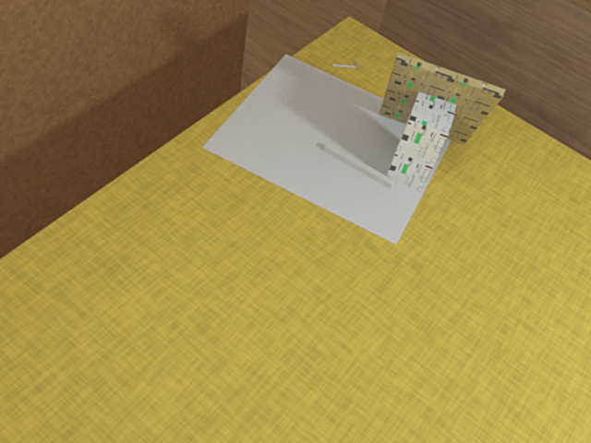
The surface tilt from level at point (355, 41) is 0 degrees.
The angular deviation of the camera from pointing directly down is 38 degrees.
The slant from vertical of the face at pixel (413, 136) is 0 degrees.
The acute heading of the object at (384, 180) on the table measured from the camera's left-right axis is 33 degrees.
